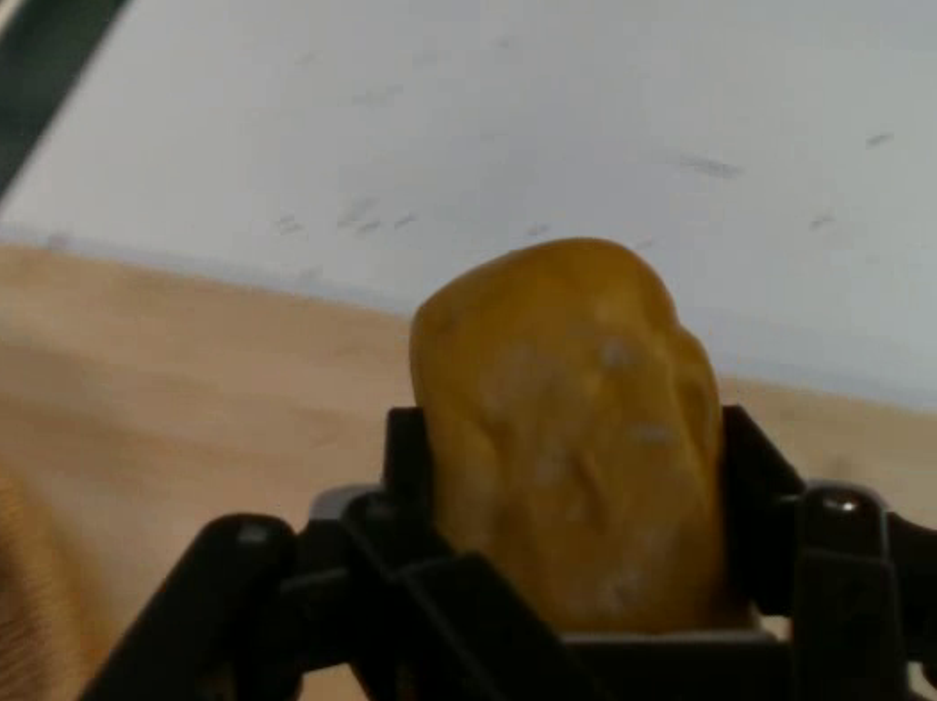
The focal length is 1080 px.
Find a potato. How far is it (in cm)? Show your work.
Location: (572, 430)
Edges: (432, 462), (722, 423)
Size in the image = √((722 - 432)² + (462 - 423)²) = 293 px
Physical size ≈ 4.4 cm
Depth = focal length · physical size / size in the image = 1080 · 4.4 / 293 = 16.2 cm
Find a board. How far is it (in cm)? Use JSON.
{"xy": [152, 368], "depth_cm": 44.5}
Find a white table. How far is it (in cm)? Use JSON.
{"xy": [509, 65], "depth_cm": 49.8}
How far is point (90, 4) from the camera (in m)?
0.705
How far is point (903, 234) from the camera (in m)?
0.420
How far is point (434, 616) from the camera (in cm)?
10.5
